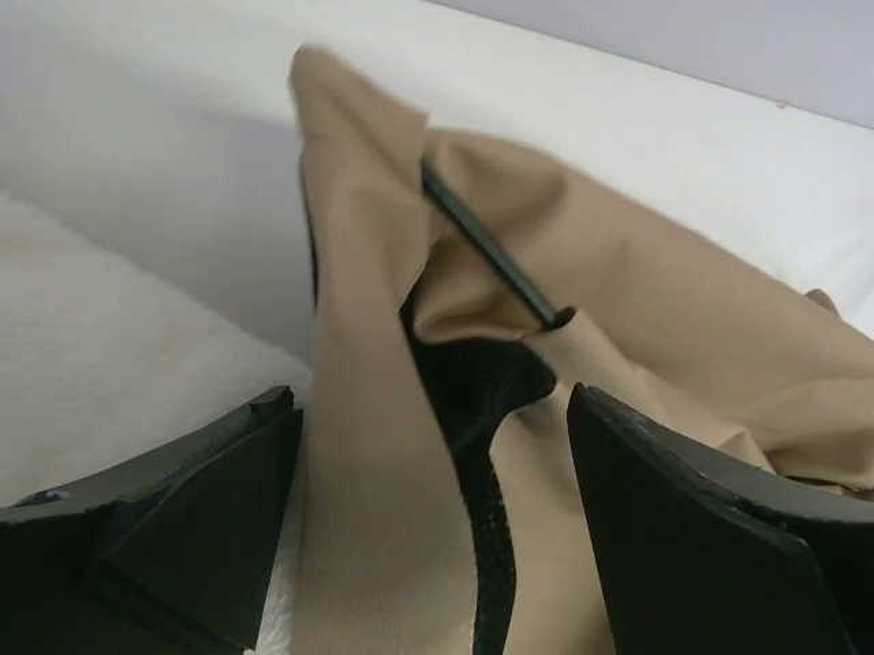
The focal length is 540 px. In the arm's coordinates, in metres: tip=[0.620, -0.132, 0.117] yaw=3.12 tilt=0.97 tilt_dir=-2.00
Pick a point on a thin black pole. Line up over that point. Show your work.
Thin black pole: at (529, 296)
Where the gripper would land: (331, 371)
Offset right in the image ≈ 0.022 m
Offset up in the image ≈ 0.028 m
Image right, in the arm's axes = (cos(yaw), sin(yaw)) = (cos(3.12), sin(3.12)) = (-1.000, 0.022)
Image up, in the arm's axes = (-sin(yaw), cos(yaw)) = (-0.022, -1.000)
Move = offset right × image right + offset up × image up = 0.022 × (-1.000, 0.022) + 0.028 × (-0.022, -1.000) = (-0.023, -0.028) m
New position = tip + move = (0.620, -0.132) + (-0.023, -0.028) = (0.597, -0.160) m
Distance to move = √((-0.023)² + (-0.028)²) = 0.036 m
Lined up before the move (within 0.02 m)? 0.036 ≥ 0.02, so no
